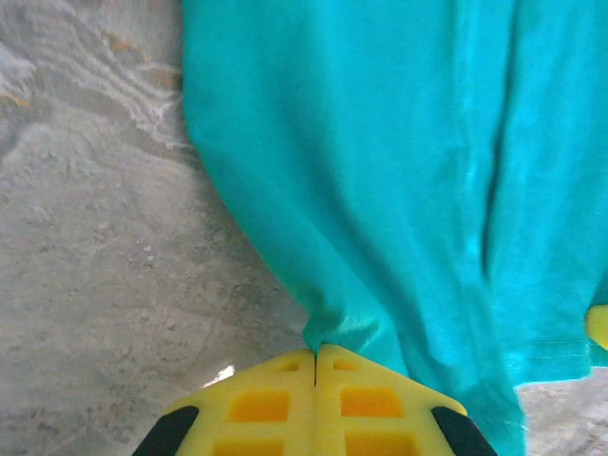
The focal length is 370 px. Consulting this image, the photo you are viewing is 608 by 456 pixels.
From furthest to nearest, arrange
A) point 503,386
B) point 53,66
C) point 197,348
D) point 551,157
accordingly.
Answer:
point 551,157
point 503,386
point 197,348
point 53,66

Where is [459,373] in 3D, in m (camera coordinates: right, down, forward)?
(0.050, 0.049, 0.124)

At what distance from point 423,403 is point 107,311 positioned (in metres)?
0.07

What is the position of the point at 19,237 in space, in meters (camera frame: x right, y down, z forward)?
(-0.058, 0.002, 0.074)

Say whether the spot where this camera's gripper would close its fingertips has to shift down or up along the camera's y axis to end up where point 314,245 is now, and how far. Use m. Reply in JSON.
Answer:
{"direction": "up", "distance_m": 0.030}

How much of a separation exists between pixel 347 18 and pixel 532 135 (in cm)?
10.2

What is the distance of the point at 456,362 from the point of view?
0.12m

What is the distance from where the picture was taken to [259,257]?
0.10 m

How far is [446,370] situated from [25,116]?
0.13 m

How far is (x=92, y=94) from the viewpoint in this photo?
79mm

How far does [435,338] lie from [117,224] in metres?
0.10

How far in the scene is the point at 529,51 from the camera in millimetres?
153

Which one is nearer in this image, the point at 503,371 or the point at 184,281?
the point at 184,281

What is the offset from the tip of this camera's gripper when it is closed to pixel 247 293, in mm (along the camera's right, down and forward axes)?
(-18, -17, 9)

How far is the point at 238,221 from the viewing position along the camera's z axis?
0.318 ft

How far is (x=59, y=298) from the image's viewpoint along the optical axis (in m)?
0.08

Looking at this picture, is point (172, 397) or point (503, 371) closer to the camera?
point (172, 397)

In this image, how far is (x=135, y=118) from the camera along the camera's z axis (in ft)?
0.27

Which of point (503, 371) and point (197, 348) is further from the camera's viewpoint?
point (503, 371)

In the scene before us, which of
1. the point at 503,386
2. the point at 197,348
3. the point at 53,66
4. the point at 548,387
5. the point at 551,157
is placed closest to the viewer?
the point at 53,66

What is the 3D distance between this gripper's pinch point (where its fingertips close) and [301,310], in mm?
22

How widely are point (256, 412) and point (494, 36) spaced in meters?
0.15

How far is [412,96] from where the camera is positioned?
0.407ft

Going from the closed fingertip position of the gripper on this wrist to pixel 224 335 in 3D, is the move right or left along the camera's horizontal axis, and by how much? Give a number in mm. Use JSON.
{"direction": "left", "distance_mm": 24}

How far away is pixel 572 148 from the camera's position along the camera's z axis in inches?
6.86

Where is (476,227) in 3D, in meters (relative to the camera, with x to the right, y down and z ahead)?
(0.065, 0.000, 0.144)

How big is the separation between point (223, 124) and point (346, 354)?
0.202 ft
